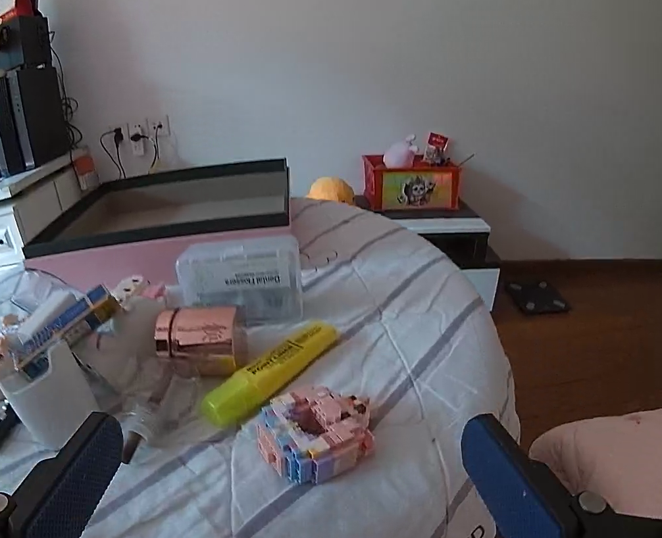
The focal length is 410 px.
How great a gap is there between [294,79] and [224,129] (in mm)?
325

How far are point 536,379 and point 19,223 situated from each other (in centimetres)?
173.6

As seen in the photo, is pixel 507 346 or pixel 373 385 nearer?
pixel 373 385

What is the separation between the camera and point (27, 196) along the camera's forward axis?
39.70 inches

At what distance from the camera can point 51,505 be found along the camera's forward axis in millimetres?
61

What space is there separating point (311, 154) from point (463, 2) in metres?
0.897

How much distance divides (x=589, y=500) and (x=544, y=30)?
188.2 centimetres

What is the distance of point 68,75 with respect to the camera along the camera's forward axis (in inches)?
48.76

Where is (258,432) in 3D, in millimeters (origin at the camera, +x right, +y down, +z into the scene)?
(-36, 83, 193)

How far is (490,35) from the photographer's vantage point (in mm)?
1350

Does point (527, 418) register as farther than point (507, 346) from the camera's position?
No

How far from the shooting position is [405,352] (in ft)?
0.872

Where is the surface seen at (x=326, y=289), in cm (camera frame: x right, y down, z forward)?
(-0.4, 1.7, 34.4)

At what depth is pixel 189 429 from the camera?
0.678 feet

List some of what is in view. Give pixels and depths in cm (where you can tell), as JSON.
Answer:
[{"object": "pink block model", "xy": [317, 432], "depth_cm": 18.5}, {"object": "clear plastic case", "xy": [241, 281]}, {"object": "red toy box", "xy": [412, 182], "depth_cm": 138.6}, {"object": "rose-gold jar", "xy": [202, 340], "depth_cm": 23.5}, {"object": "yellow highlighter", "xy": [271, 373], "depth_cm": 23.5}]

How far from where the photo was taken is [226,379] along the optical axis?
24.0 centimetres

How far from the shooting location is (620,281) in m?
1.792
